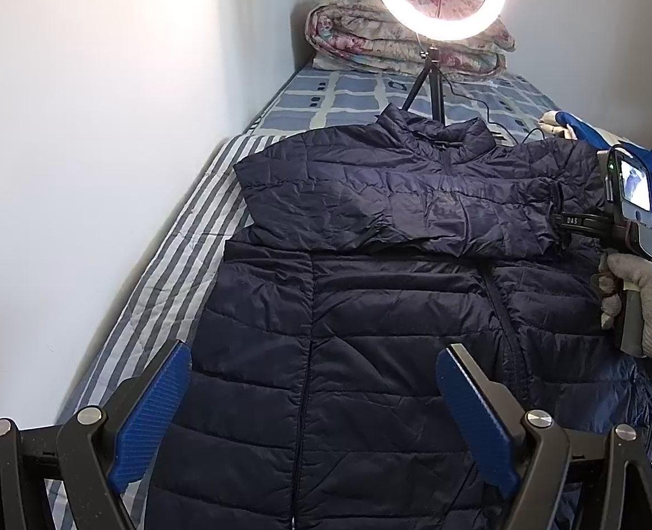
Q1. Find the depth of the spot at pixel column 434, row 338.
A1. Estimated at 30.7 cm.

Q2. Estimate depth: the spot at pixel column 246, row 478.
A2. About 22.0 cm from the camera.

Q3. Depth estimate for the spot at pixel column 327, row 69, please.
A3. 109.9 cm.

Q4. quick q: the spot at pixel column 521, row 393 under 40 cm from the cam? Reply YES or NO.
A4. YES

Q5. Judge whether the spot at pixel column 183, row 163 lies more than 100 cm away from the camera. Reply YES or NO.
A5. NO

